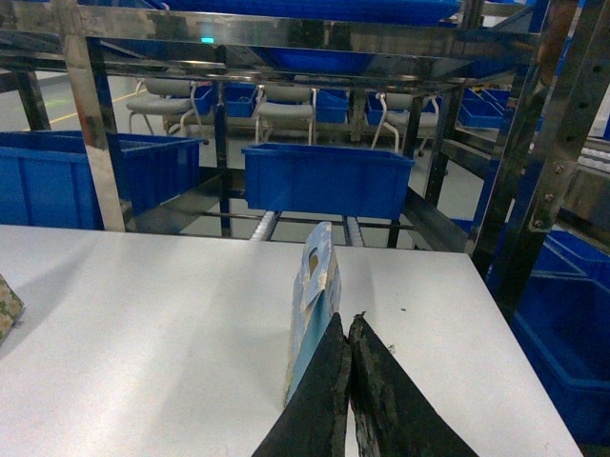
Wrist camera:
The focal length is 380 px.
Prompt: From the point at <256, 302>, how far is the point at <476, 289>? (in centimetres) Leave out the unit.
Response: 32

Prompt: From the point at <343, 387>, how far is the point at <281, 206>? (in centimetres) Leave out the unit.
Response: 102

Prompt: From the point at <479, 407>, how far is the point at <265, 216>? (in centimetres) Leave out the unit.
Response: 74

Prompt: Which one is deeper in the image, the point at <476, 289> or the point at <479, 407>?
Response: point at <476, 289>

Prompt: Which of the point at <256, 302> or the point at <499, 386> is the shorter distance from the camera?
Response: point at <499, 386>

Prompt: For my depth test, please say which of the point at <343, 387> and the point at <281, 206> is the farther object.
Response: point at <281, 206>

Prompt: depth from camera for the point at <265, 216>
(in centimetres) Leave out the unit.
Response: 103

